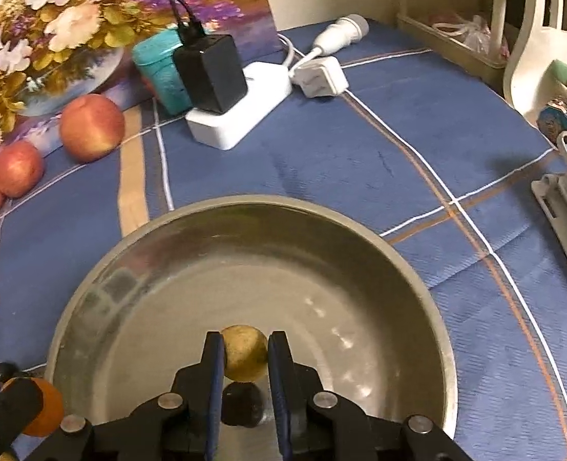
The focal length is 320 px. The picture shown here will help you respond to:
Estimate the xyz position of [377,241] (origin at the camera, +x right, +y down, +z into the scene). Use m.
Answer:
(0.051, 0.005, 0.165)

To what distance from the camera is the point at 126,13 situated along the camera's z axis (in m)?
0.277

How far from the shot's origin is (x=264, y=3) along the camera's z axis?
331 millimetres

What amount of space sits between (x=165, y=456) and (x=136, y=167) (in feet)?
0.886

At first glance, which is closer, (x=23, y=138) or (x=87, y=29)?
(x=87, y=29)

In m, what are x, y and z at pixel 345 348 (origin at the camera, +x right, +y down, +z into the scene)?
(0.036, 0.065, 0.165)

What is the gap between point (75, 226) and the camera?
0.244 m

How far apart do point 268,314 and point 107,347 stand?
0.360 ft

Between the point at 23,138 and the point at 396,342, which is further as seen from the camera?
the point at 23,138

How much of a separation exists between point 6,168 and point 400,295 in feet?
1.384

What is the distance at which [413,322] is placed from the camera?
0.146 meters

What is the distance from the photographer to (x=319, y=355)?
165mm

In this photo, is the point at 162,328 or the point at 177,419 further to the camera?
the point at 162,328

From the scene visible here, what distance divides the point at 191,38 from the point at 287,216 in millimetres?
166

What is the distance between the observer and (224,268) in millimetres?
200

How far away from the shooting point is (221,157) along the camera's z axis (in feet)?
0.874

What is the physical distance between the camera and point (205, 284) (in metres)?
0.197

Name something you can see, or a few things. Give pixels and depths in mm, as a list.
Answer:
- small yellow-brown fruit (245,353): 114 mm
- dark plum (242,404): 136 mm
